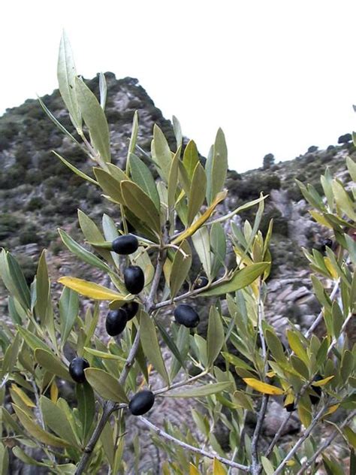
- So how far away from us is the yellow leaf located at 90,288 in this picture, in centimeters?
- Approximately 39.8 cm.
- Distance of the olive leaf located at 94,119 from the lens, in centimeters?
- About 38.9 cm.
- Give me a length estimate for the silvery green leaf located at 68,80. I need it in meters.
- Probably 0.053 m.
